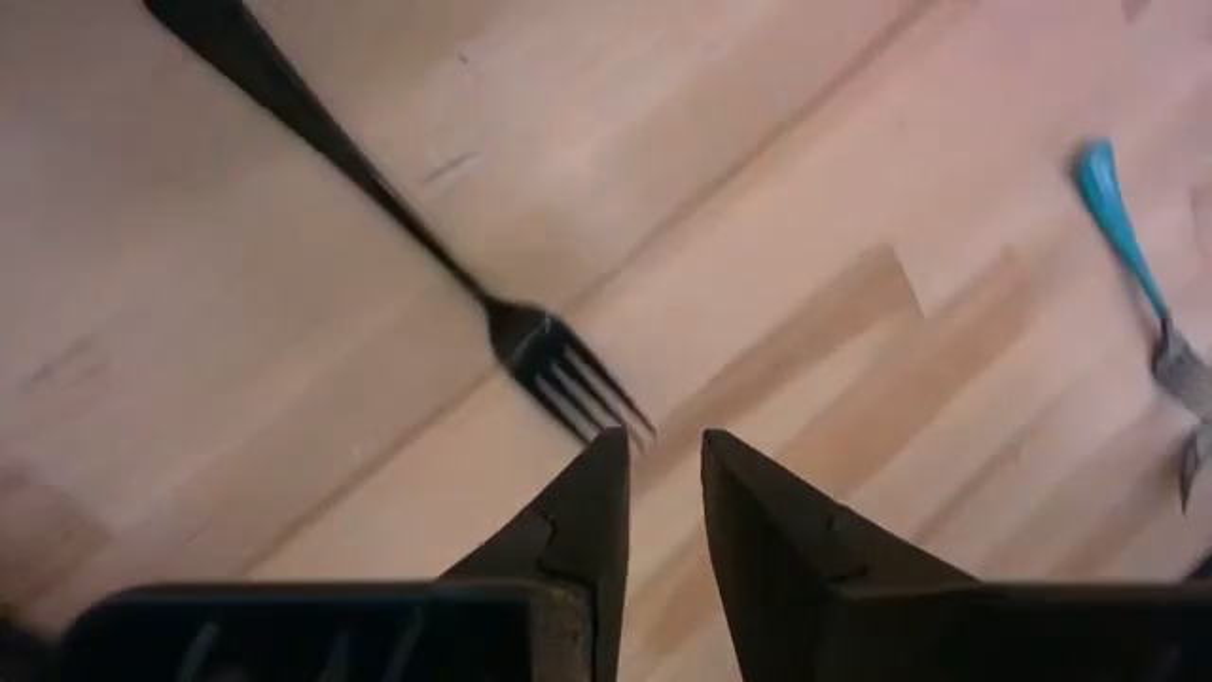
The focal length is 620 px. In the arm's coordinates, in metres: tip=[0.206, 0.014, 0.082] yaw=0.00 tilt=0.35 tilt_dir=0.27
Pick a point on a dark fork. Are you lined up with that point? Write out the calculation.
Dark fork: at (523, 338)
Spot straight below the gripper: (550, 338)
Error right in the image ≈ -0.008 m
Error up in the image ≈ 0.001 m
Image right, in the arm's axes = (cos(yaw), sin(yaw)) = (cos(0.00), sin(0.00)) = (1.000, 0.000)
Image up, in the arm's axes = (-sin(yaw), cos(yaw)) = (0.000, 1.000)
Move = error right · image right + error up · image up = -0.008 · (1.000, 0.000) + 0.001 · (0.000, 1.000) = (-0.008, 0.001) m
Goal = tip + move = (0.206, 0.014) + (-0.008, 0.001) = (0.198, 0.015) m
Length of the move = √((-0.008)² + 0.001²) = 0.008 m
Lined up (within 0.02 m)? 0.008 < 0.02, so yes
